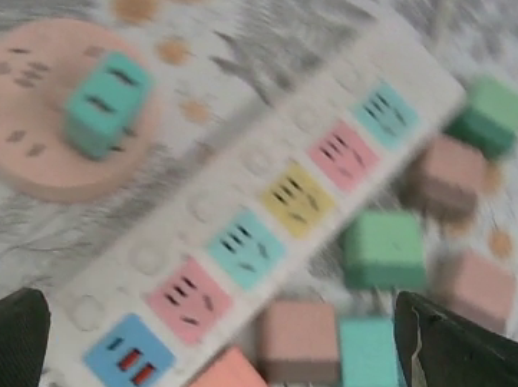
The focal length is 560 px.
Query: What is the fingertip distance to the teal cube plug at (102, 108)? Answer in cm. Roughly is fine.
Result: 14
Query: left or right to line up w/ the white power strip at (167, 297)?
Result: left
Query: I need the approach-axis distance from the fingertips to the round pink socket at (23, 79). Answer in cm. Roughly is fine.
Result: 17
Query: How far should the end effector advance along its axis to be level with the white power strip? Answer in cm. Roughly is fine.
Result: 8
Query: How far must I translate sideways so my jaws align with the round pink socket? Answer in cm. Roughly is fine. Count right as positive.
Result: -11
